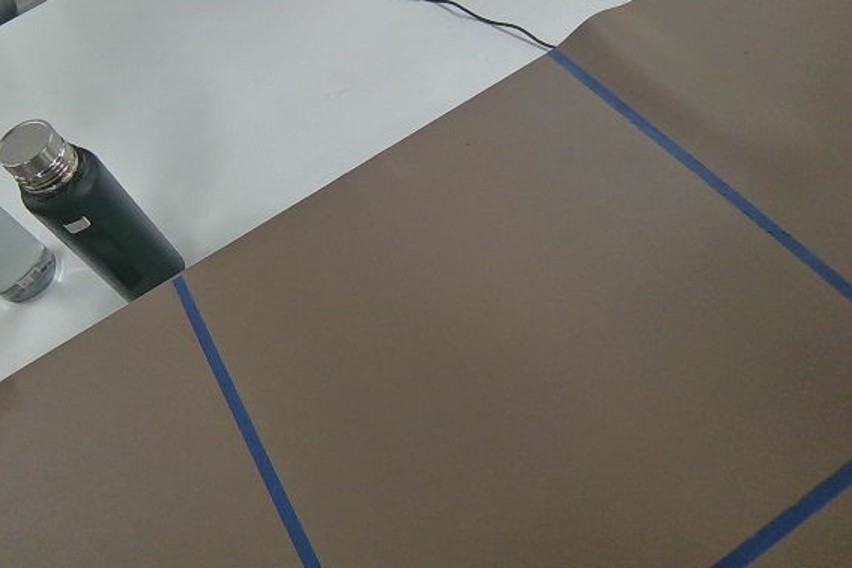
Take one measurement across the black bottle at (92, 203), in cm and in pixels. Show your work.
Actual size ≈ 6.6 cm
Edges: (59, 237), (115, 181)
Size in the image = √((115 - 59)² + (237 - 181)²) = 79 px
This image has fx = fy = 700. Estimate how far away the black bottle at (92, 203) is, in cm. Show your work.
Distance from the camera = focal length × actual size / size in the image = 700 × 6.6 / 79 = 58.5 cm
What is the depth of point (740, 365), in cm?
46.5
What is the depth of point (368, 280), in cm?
56.2
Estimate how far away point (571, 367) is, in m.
0.488
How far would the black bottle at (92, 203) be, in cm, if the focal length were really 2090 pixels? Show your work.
Distance from the camera = focal length × actual size / size in the image = 2090 × 6.6 / 79 = 174.6 cm
